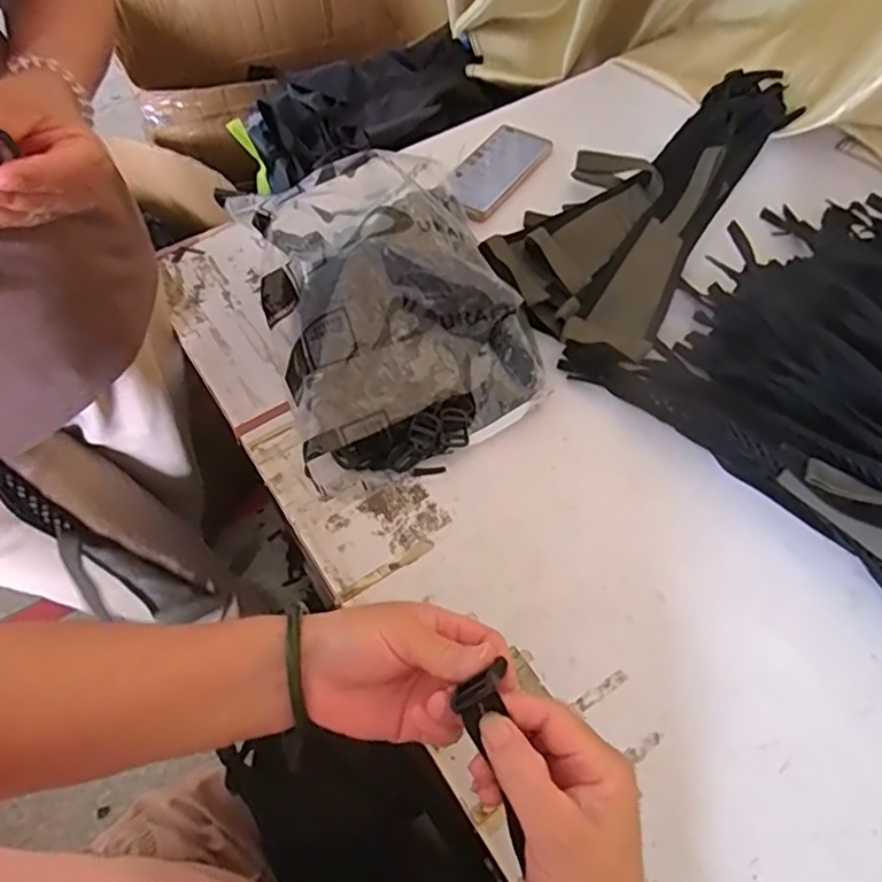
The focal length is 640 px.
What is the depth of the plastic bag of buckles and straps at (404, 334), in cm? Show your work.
Edges: (338, 161), (436, 456)
Real span across the line of sight ≈ 28.1 cm
Span in pixels = sqrt((436 - 338)^2 + (456 - 161)^2) = 311 px
Distance from the camera = focal length * real span / span in pixels = 640 * 28.1 / 311 = 57.8 cm
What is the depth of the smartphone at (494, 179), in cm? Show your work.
Edges: (469, 218), (548, 139)
Real span across the line of sight ≈ 13.4 cm
Span in pixels = sqrt((548 - 469)^2 + (218 - 139)^2) = 112 px
Distance from the camera = focal length * real span / span in pixels = 640 * 13.4 / 112 = 76.6 cm
